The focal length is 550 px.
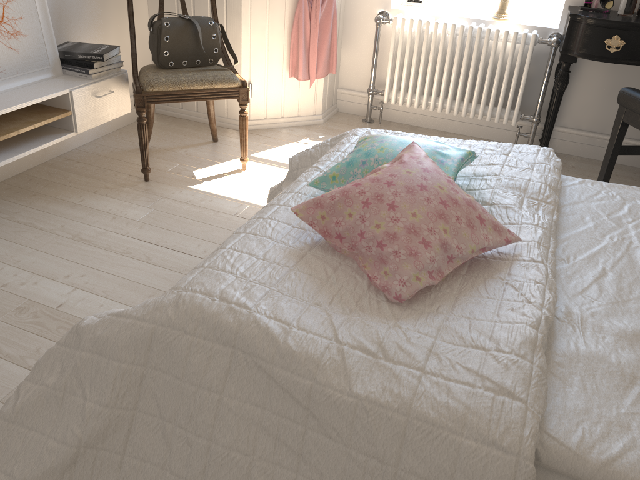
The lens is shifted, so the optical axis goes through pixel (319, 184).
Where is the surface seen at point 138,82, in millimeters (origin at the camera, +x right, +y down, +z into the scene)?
(-810, -456, 2461)

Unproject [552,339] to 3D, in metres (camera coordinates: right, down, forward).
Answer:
(0.43, 0.29, 1.02)

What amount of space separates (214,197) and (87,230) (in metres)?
0.56

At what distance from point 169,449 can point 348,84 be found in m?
2.88

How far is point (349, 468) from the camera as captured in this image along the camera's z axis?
0.87 metres

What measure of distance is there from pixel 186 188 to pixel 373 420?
1.85 m

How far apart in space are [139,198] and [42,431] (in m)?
1.47

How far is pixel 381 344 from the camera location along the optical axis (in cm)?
94

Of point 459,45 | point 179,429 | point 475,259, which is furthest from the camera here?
point 459,45

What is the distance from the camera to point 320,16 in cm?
311

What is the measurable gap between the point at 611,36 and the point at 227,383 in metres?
2.44

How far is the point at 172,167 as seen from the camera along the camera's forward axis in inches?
107

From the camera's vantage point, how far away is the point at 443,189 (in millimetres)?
1184

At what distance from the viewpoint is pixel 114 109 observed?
2598 mm

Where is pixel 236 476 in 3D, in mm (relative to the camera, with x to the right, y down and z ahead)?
(-142, 498, 940)

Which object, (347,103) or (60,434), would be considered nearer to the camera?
(60,434)

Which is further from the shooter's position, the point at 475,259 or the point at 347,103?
the point at 347,103

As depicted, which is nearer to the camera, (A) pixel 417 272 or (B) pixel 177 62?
(A) pixel 417 272

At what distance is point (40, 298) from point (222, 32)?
1.48 meters

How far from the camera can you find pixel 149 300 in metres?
1.07

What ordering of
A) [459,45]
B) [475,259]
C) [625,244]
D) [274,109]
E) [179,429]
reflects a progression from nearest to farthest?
1. [179,429]
2. [475,259]
3. [625,244]
4. [459,45]
5. [274,109]

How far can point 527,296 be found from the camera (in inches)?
41.5

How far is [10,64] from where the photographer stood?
225cm
